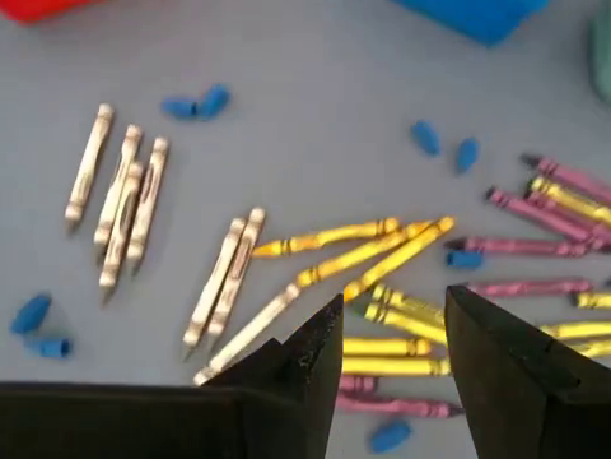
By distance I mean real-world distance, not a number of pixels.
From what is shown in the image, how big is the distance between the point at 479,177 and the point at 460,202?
0.022m

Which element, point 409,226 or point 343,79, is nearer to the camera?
point 409,226

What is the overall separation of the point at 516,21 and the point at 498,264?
0.523 ft

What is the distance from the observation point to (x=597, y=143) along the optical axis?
0.268 meters

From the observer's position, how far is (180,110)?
285 mm

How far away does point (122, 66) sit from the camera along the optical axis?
0.989 feet

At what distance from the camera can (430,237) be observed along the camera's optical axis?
25.2 cm

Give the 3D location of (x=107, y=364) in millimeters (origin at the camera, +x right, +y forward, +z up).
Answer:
(-115, 251, -78)

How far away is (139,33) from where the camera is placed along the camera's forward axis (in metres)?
0.308

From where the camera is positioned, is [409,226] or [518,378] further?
[409,226]

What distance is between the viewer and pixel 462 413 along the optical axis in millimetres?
230

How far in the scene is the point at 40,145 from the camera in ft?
0.949

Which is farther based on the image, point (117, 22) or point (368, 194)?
point (117, 22)

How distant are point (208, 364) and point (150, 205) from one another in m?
0.104

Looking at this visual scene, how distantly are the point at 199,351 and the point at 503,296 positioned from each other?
7.40 inches

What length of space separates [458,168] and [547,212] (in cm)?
6.4

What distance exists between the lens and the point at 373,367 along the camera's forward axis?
9.28 inches

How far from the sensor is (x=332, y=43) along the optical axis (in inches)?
11.72

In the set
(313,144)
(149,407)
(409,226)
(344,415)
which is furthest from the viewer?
(313,144)

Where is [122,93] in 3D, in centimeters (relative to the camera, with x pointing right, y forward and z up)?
(-12.4, 29.6, 9.3)

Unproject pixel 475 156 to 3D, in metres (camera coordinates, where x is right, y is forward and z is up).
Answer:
(0.113, 0.264, 0.049)

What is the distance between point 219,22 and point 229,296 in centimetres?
19.9

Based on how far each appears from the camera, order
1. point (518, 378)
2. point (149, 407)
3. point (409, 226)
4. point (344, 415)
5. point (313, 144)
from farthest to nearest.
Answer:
point (313, 144) → point (409, 226) → point (344, 415) → point (518, 378) → point (149, 407)
